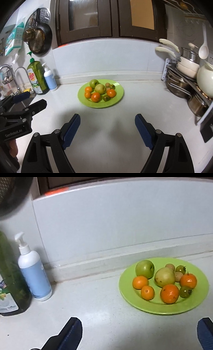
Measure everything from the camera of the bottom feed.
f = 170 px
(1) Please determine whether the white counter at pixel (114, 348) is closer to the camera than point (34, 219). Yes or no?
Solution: Yes
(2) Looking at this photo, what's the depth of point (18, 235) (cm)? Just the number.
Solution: 35.0
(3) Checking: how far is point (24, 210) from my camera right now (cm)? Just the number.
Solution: 40.0
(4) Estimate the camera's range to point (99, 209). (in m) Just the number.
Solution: 0.427
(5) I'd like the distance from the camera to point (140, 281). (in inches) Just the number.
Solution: 15.0
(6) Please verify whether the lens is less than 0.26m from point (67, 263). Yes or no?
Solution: No
